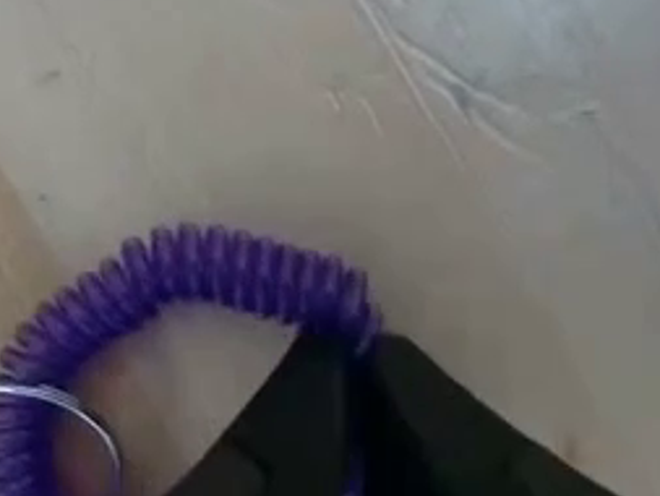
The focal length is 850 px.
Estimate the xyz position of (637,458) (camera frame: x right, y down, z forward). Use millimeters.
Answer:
(36, 25, 104)

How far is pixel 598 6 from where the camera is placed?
0.322 feet

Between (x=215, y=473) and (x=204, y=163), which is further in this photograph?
(x=204, y=163)

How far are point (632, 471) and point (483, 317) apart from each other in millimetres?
25

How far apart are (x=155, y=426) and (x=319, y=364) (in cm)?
2.4

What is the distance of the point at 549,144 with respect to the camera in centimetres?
10.0

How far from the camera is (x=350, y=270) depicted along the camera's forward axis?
100 millimetres

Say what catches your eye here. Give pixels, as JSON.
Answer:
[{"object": "purple coil band", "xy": [189, 272]}]

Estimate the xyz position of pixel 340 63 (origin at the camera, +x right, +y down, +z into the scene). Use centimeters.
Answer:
(0.1, -2.1, 9.9)

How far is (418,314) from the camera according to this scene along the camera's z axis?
0.10 metres

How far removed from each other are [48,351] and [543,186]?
0.201ft

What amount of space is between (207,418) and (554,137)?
0.05 meters

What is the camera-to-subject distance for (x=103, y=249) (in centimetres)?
10.1

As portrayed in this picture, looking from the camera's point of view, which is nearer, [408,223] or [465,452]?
[465,452]

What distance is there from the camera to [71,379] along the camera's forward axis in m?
0.10

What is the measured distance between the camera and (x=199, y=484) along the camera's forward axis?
6.6 centimetres

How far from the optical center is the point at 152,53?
0.10m
